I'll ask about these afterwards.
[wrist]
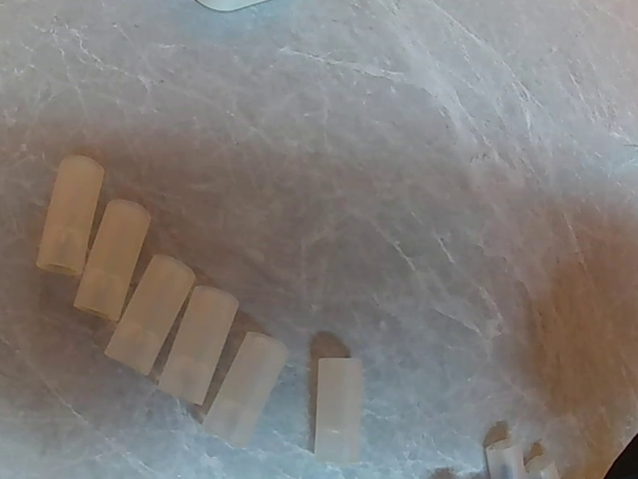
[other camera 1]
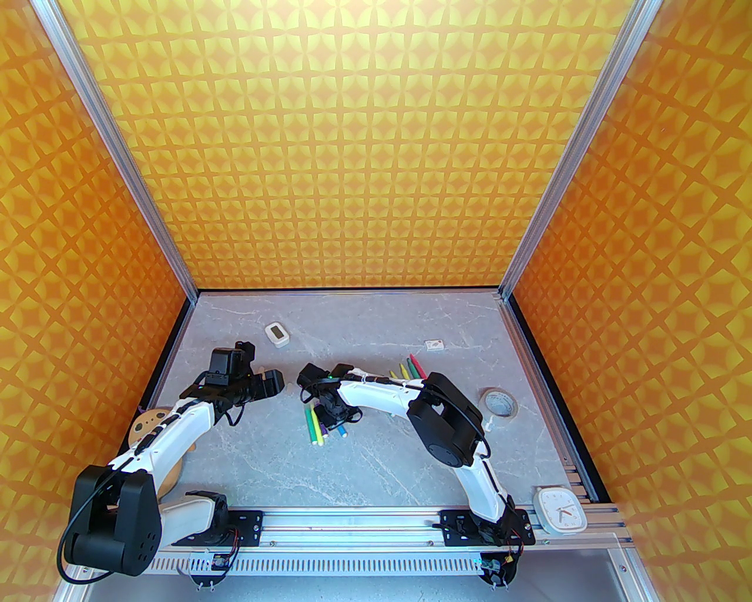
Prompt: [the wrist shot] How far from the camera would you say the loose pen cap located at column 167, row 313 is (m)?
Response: about 0.169 m

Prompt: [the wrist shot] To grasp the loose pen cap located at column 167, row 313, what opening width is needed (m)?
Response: about 0.016 m

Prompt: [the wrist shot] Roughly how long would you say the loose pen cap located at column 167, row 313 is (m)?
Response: about 0.037 m

